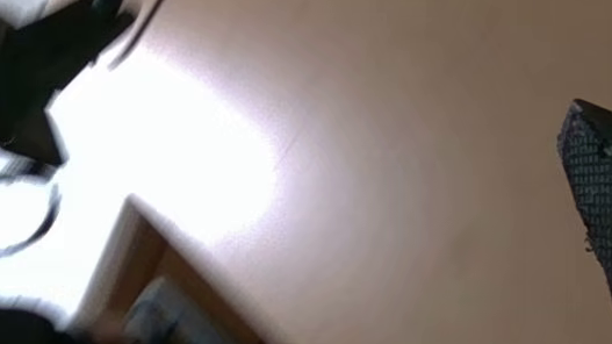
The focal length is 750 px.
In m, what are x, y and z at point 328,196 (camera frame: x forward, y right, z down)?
(0.588, 0.014, 0.019)

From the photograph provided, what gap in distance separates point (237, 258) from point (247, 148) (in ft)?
0.335

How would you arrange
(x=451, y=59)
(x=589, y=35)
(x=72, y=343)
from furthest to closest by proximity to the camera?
(x=72, y=343), (x=451, y=59), (x=589, y=35)

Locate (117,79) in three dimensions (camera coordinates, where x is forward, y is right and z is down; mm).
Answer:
(941, -243, -118)

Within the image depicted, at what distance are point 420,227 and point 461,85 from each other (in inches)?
3.83

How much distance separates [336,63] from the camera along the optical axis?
62.1cm

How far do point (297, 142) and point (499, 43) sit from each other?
0.653ft

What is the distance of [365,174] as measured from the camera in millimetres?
562

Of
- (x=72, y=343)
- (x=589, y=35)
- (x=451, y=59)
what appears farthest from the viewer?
(x=72, y=343)

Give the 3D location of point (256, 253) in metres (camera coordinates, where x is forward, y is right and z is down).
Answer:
(0.644, -0.045, 0.069)

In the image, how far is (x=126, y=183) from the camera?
85.0cm

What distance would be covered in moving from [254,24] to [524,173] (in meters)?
0.354

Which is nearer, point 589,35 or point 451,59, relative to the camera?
point 589,35

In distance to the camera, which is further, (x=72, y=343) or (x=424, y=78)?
(x=72, y=343)

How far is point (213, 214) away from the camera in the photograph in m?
0.704

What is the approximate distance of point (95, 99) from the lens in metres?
0.977

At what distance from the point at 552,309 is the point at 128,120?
23.27 inches

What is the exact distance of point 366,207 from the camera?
1.817ft

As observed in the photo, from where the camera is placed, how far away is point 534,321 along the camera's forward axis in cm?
43.0

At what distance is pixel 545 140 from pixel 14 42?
31.3 cm

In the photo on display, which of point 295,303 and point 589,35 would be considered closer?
point 589,35

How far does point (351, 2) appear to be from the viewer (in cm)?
62.2

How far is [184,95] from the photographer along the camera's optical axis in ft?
2.629
